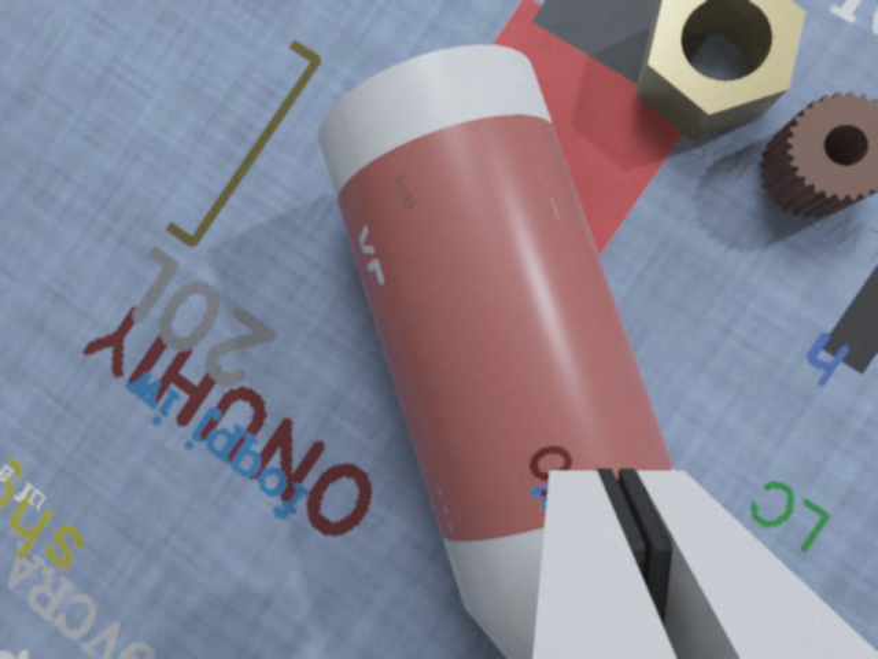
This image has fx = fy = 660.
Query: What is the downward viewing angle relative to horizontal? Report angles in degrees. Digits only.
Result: 82
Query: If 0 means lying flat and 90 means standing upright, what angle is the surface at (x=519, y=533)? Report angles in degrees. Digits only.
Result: 20
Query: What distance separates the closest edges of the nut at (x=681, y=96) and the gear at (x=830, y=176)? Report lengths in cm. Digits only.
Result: 0.6
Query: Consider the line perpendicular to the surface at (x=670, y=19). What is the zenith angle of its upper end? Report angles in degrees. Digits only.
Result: 0
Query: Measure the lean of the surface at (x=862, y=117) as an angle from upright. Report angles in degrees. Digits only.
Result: 90
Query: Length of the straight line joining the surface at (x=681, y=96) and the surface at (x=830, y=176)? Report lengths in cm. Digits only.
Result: 3.8
